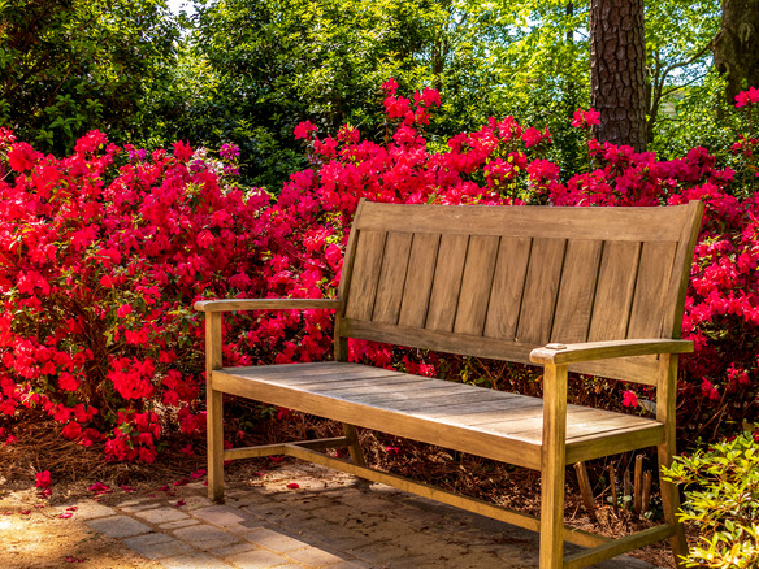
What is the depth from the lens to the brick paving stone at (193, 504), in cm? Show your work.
Edge pixels: (168, 501), (218, 505)
Physical span parallel to the image plane: about 21.5 cm
Span in pixels = sqrt((218 - 168)^2 + (505 - 501)^2) = 50 px
Focal length: about 910 px
Depth = focal length * physical span / span in pixels = 910 * 21.5 / 50 = 391.3 cm
